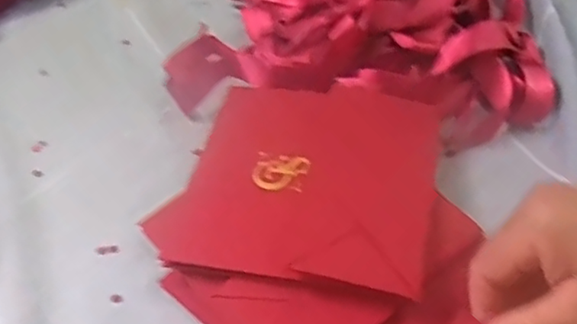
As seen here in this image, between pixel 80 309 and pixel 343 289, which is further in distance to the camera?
pixel 80 309

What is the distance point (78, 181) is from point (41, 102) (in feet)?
0.293

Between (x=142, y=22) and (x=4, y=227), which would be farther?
(x=142, y=22)

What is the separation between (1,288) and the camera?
0.350 m

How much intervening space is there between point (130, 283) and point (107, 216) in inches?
2.06

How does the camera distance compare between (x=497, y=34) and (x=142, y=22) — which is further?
(x=142, y=22)

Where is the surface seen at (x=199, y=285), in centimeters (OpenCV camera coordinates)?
(-4.7, 6.6, 32.6)

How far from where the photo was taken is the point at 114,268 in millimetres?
352

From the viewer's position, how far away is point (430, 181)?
1.144 ft

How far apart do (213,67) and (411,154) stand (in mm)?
156

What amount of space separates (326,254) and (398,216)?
48 mm

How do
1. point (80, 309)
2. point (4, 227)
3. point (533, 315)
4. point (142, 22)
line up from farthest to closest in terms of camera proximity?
1. point (142, 22)
2. point (4, 227)
3. point (80, 309)
4. point (533, 315)

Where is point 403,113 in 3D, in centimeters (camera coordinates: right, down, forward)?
(7.1, -3.0, 37.8)

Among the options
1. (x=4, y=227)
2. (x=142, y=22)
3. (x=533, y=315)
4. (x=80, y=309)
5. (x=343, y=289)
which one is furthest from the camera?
(x=142, y=22)

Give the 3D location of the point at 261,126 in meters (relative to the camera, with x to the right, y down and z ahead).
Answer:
(-0.017, -0.022, 0.384)

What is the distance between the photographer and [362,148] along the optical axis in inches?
14.42

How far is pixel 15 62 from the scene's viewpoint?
0.484m

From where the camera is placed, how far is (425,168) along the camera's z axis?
353mm

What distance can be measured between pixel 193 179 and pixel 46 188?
104mm

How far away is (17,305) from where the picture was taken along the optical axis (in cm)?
34.1

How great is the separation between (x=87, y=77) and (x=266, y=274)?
0.246m

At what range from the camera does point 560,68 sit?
1.385 feet

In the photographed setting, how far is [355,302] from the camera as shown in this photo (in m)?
0.302
